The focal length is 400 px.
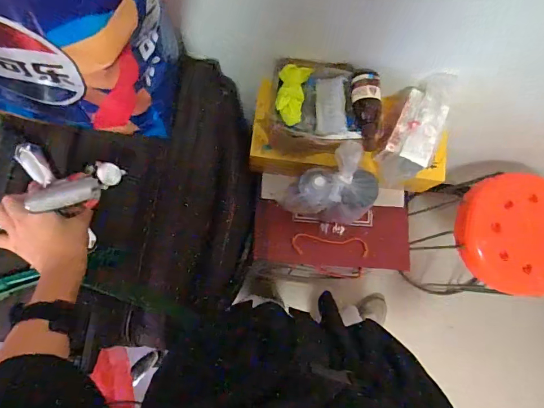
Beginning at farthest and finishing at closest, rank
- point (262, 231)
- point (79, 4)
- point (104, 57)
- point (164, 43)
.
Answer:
point (262, 231) → point (164, 43) → point (104, 57) → point (79, 4)

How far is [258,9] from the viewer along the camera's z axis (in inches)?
27.41

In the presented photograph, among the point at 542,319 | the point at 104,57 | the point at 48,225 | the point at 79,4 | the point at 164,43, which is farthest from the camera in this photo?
the point at 542,319

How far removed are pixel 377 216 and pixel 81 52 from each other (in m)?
0.635

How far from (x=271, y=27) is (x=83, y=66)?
432mm

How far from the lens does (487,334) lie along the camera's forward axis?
1381 millimetres

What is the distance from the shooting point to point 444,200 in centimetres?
125.0

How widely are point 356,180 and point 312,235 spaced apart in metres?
0.202

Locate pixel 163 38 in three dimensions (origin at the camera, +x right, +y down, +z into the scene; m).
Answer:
(-0.167, -0.255, 0.625)

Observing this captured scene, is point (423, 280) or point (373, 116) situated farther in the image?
point (423, 280)

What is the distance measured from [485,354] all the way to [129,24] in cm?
154.7

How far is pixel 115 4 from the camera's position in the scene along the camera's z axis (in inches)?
12.69

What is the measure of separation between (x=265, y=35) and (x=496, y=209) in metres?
0.655

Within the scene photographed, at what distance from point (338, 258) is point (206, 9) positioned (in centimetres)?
52.6

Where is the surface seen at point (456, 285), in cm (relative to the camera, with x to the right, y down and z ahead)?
(61.1, 26.9, 131.0)

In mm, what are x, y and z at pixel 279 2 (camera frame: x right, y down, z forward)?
(14, -351, 703)

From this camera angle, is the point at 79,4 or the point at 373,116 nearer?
the point at 79,4

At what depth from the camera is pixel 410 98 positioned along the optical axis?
2.234ft

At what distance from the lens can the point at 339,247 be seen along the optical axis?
83.9 cm

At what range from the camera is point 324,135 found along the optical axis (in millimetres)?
658

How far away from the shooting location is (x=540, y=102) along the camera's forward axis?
1048 mm

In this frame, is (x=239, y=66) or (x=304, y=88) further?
(x=239, y=66)

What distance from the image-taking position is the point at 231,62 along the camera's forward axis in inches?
28.48
